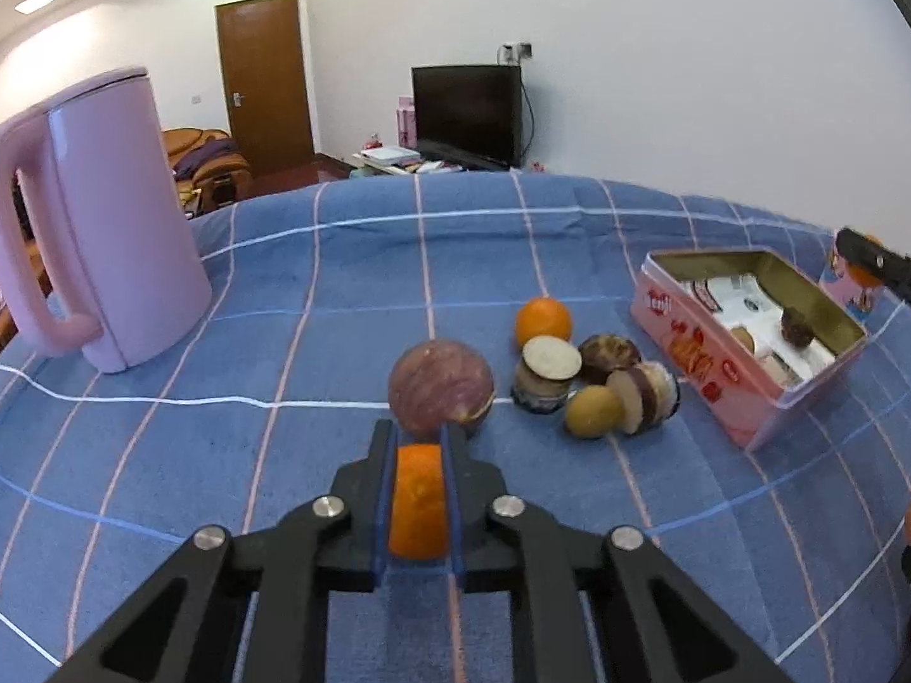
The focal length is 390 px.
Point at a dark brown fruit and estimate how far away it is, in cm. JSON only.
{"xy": [440, 382], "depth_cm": 16.5}
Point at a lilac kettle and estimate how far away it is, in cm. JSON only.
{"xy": [123, 265], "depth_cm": 21.1}
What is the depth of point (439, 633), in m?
0.113
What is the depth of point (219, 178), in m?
2.587
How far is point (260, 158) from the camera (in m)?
3.592
